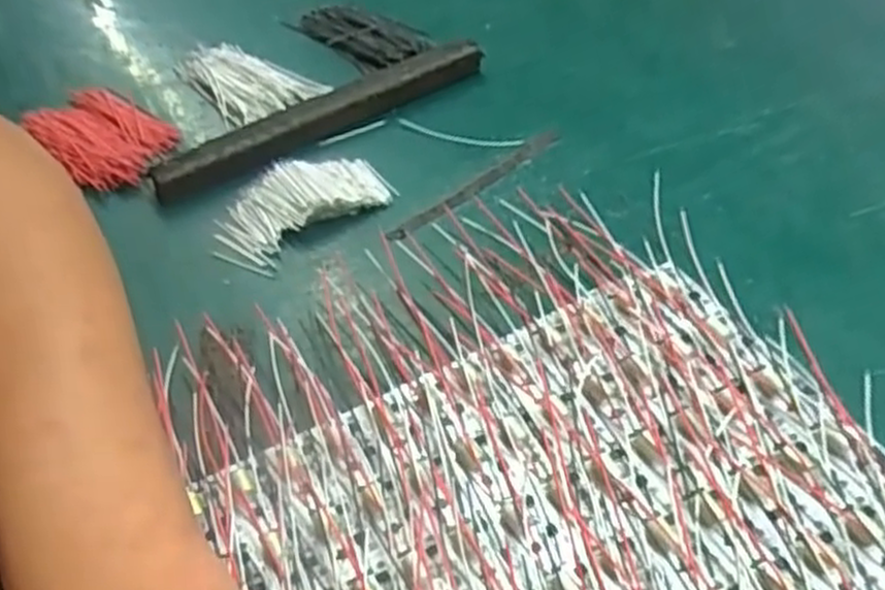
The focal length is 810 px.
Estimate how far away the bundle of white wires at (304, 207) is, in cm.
46.7
